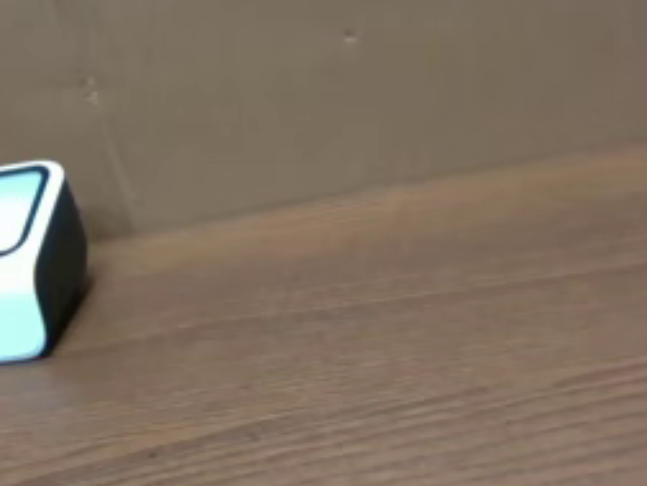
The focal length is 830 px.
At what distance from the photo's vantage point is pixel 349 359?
0.449 metres

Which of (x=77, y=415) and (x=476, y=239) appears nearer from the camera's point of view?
(x=77, y=415)

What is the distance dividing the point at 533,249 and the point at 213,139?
251mm

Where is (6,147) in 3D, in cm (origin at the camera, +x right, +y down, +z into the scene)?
(-24.8, -7.5, 62.8)

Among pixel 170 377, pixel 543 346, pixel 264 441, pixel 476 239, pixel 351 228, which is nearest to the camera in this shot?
pixel 264 441

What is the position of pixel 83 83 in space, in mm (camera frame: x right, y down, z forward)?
(-180, -119, 606)

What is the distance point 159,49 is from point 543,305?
0.325 m

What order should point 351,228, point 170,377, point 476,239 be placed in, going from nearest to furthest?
point 170,377, point 476,239, point 351,228

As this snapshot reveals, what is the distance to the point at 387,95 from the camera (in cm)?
61.3

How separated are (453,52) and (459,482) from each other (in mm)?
342

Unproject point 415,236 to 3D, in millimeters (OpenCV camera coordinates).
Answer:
(60, -4, 559)

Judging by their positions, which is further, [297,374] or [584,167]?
[584,167]

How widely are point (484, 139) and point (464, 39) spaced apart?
0.253ft

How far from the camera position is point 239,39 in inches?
23.35

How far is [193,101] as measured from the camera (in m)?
0.613

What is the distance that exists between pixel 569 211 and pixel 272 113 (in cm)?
22.1

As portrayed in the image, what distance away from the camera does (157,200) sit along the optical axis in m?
0.648

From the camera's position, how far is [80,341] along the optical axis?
52.0 cm

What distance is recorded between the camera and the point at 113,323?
531mm

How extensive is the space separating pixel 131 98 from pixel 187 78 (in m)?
0.046

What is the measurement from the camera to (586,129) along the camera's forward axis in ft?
2.054

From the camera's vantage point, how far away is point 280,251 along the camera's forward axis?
0.577 metres
